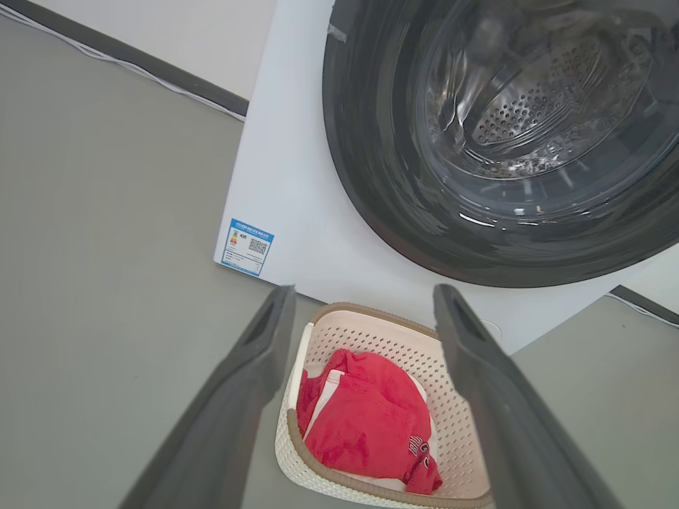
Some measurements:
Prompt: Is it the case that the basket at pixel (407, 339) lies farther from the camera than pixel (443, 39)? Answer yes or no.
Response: Yes

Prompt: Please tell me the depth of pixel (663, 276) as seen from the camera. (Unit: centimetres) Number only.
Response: 119.2

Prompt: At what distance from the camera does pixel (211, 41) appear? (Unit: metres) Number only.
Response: 1.028

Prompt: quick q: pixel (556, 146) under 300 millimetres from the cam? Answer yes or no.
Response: No

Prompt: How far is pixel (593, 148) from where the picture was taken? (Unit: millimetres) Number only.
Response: 416

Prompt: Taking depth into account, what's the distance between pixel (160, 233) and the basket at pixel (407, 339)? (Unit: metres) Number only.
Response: 0.494

